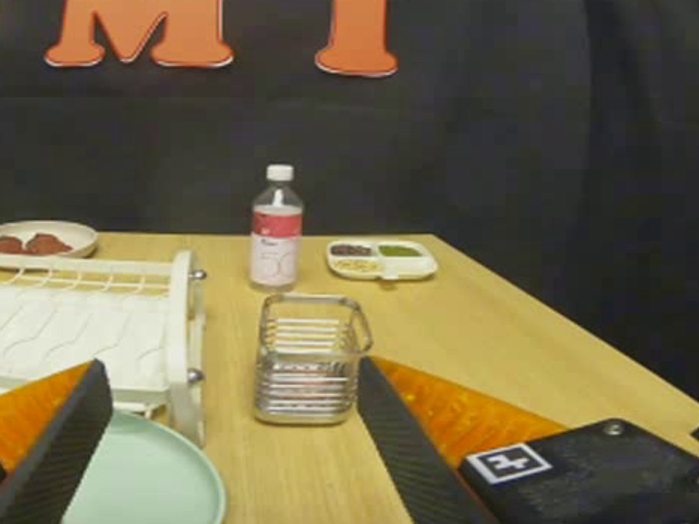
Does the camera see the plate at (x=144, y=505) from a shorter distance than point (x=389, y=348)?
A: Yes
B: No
A
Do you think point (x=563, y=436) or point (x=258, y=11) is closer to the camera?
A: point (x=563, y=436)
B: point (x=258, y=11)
A
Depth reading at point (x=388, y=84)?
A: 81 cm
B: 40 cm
A
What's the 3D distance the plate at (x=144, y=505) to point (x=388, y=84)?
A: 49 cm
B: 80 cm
B
